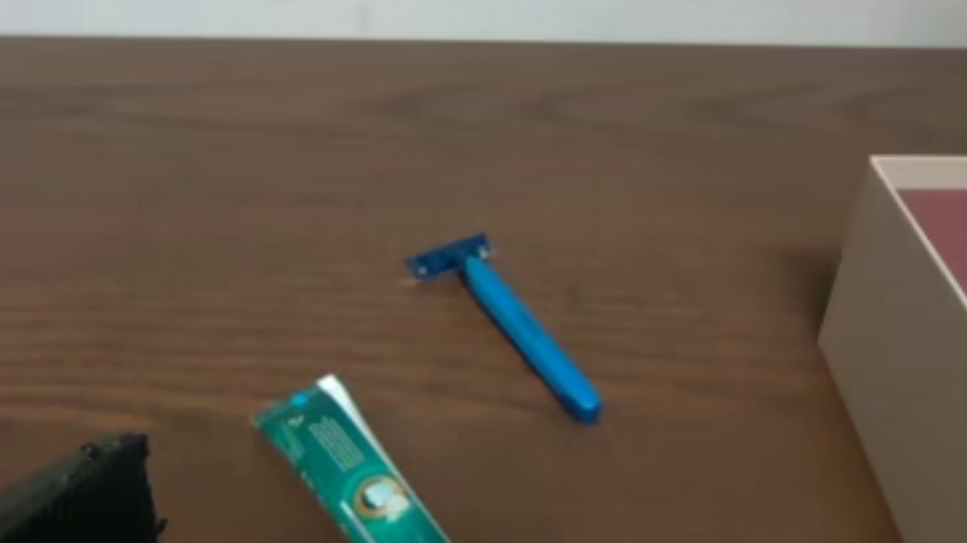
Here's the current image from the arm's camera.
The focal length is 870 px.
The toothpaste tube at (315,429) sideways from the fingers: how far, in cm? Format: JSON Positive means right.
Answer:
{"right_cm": -8.0}
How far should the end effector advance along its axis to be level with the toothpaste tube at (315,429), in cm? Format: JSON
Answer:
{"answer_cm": 15.6}
